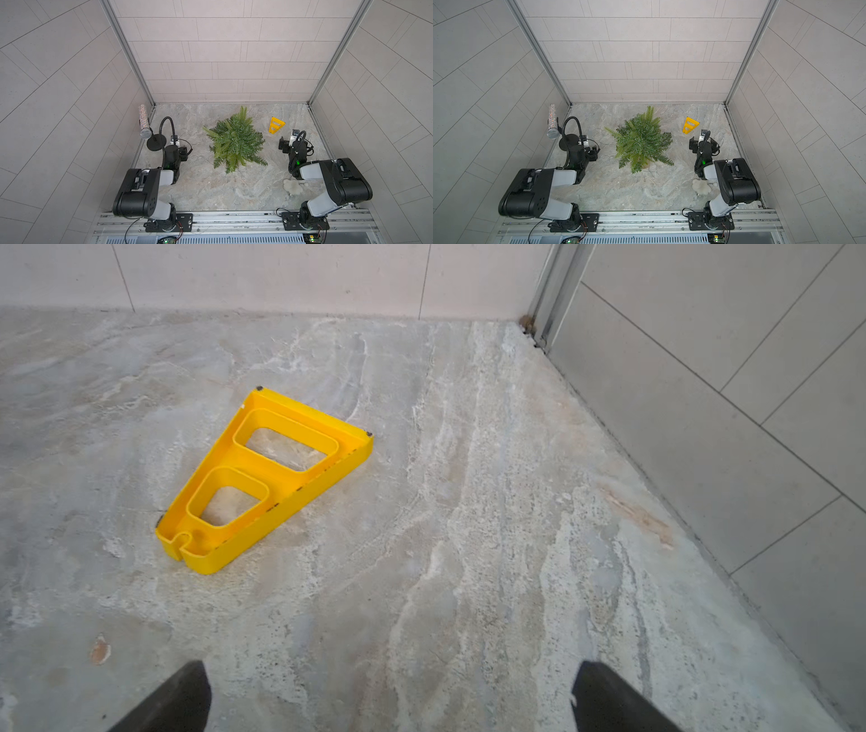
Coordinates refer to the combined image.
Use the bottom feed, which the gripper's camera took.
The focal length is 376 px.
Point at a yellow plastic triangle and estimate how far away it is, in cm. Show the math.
Position in the image: (265, 478)
Edge pixels: (203, 574), (319, 411)
Span in pixels = √((319 - 203)² + (574 - 411)²) = 200 px
Real span ≈ 12.3 cm
Distance = focal length × real span / span in pixels = 376 × 12.3 / 200 = 23.1 cm
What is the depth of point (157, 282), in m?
0.385
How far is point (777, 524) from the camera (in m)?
0.230
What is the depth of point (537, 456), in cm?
29.9
